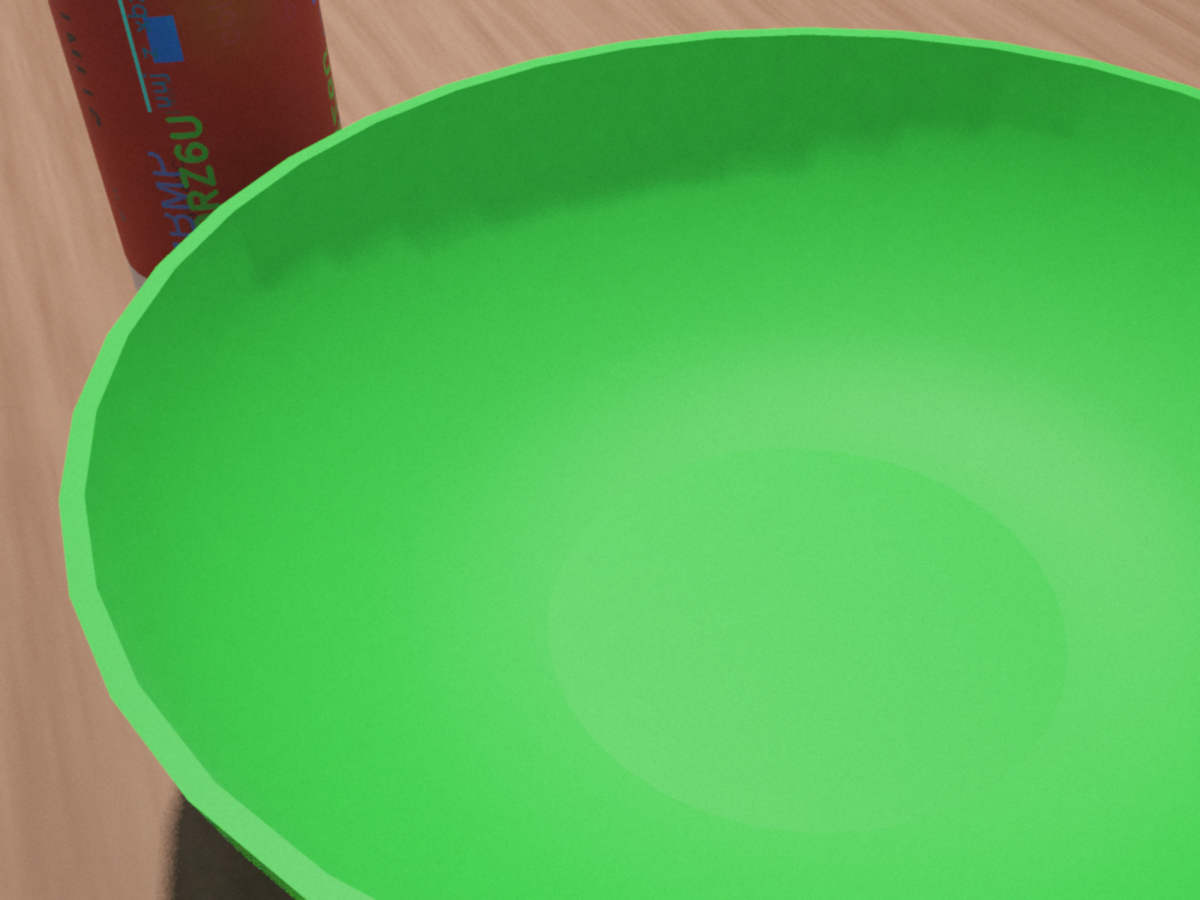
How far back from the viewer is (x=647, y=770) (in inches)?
7.96

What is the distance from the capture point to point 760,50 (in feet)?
0.86

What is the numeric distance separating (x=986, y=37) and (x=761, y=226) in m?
0.15

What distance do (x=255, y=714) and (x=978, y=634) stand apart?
0.354 feet

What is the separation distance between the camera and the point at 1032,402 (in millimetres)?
250

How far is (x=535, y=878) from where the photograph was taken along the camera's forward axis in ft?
0.59

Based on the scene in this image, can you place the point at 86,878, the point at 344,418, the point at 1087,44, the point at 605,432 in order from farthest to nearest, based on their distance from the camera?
the point at 1087,44 → the point at 605,432 → the point at 344,418 → the point at 86,878

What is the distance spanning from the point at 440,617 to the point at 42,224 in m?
0.17

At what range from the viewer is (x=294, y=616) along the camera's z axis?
204 mm

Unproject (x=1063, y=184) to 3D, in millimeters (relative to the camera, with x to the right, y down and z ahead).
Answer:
(82, -47, 254)

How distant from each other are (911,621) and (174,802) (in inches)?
4.44

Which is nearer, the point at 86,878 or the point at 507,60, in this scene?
the point at 86,878

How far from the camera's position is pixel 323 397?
233 millimetres

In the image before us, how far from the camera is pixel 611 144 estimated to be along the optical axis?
10.43 inches

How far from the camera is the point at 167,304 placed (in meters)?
0.21

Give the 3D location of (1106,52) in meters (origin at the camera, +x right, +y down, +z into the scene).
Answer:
(0.131, -0.103, 0.372)

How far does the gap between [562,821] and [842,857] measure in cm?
3.8

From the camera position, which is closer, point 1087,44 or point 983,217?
point 983,217

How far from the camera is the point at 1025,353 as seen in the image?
254mm

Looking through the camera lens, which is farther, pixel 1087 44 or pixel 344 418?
pixel 1087 44

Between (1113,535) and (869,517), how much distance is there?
3.9 centimetres

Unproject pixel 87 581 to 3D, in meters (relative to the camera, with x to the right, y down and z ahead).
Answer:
(-0.058, 0.015, 0.162)

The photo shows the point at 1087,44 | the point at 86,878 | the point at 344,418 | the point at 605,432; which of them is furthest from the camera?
the point at 1087,44
